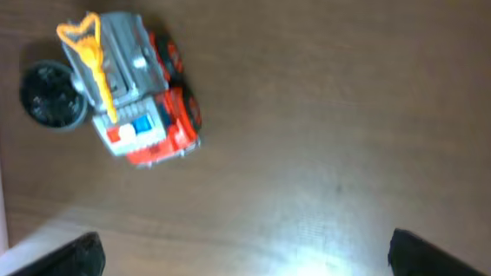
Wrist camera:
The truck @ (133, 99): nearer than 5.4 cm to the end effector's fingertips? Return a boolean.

false

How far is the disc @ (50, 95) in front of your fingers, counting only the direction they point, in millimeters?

136

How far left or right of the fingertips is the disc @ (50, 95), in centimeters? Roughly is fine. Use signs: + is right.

-14

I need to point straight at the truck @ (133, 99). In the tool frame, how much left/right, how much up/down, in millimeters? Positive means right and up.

(-63, 26)

